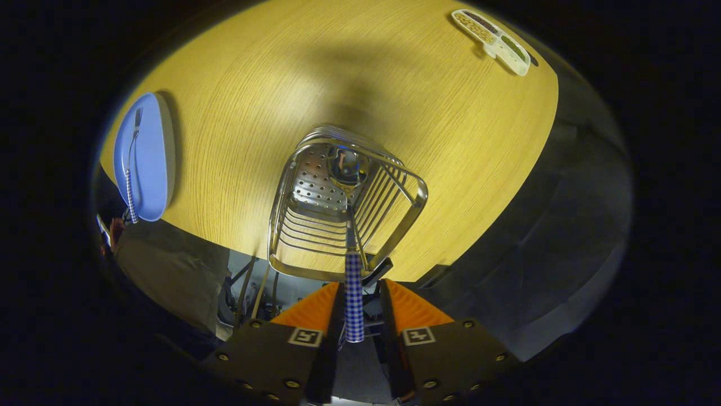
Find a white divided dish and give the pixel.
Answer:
(495, 39)

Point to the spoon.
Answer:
(354,299)

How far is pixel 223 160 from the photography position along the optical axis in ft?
0.492

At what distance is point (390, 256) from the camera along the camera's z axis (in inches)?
11.92

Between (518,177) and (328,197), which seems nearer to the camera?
(328,197)

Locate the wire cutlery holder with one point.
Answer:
(293, 192)

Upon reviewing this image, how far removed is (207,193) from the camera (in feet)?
0.548

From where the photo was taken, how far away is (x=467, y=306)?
2.032ft

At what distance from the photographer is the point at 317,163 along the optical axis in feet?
0.565

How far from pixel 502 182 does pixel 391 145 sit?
8.23 inches

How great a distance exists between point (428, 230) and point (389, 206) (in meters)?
0.099

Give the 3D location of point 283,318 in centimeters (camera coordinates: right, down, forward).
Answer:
(-4.6, 6.9, 7.9)

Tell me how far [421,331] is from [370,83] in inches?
8.41

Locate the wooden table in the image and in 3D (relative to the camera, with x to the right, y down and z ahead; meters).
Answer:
(450,124), at (0.097, -0.112, 0.173)

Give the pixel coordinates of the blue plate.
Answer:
[152,158]

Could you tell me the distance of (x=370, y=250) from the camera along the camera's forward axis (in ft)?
0.922

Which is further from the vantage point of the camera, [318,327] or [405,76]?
[405,76]

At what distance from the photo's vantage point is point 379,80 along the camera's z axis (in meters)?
0.134

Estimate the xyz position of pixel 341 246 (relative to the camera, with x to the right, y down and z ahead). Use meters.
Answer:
(-0.036, 0.062, 0.272)

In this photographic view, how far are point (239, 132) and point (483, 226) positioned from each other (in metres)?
0.409

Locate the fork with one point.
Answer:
[129, 194]

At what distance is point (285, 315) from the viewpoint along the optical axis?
0.082m

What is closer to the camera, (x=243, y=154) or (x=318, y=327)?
(x=318, y=327)
